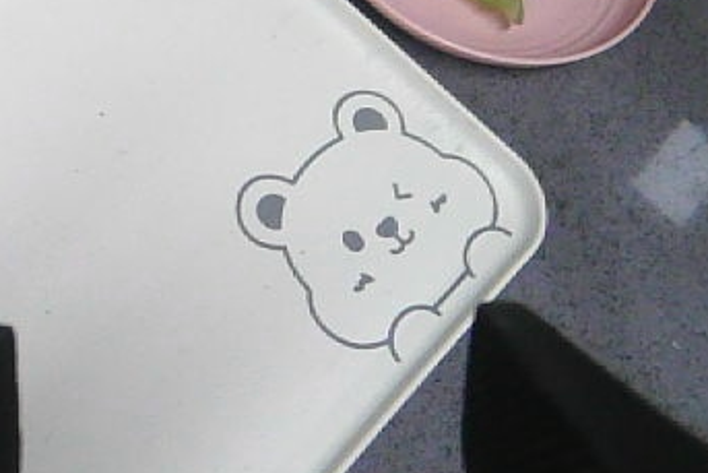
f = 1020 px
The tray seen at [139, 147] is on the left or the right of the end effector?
Easy: left.
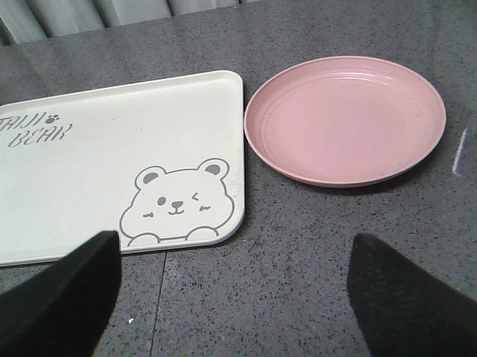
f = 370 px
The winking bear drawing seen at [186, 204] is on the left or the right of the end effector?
Easy: left.
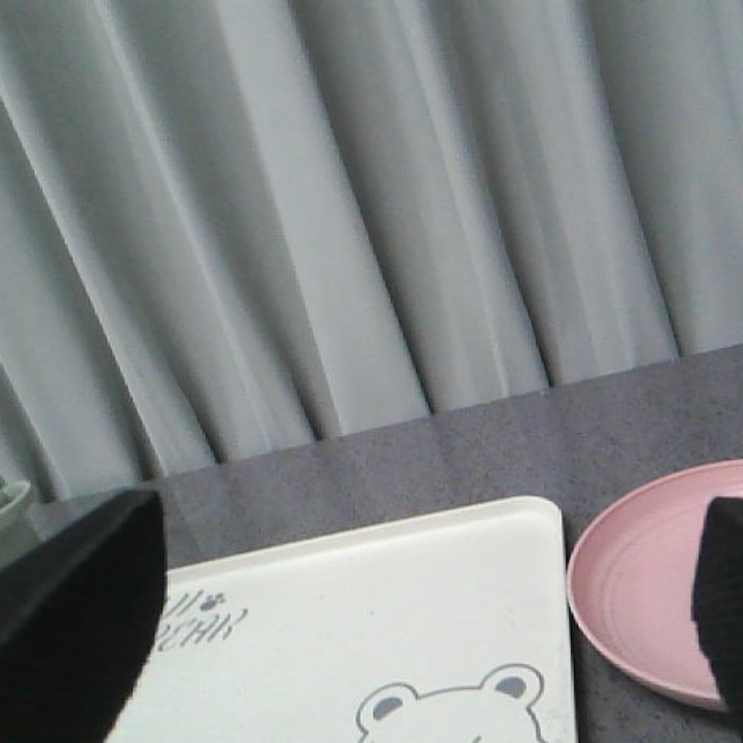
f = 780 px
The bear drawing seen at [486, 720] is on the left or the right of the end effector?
Easy: right.
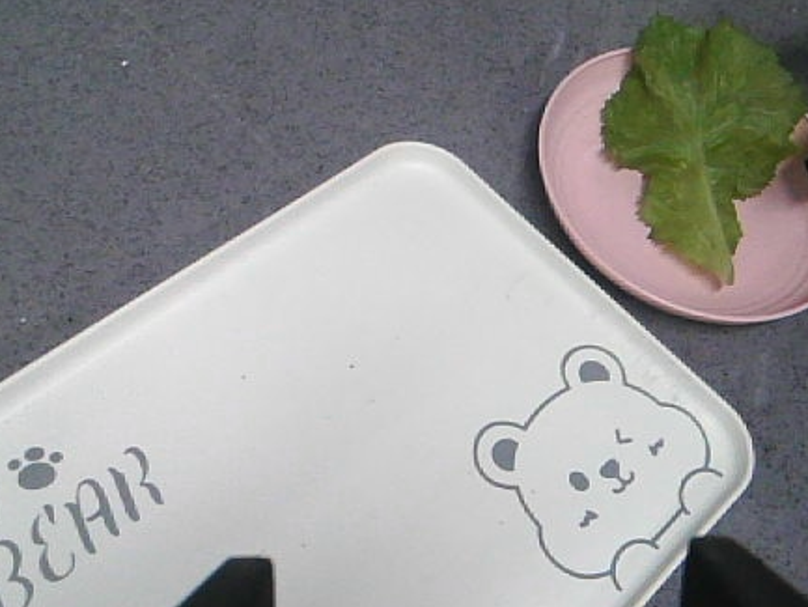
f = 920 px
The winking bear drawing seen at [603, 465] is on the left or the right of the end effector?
Easy: right.
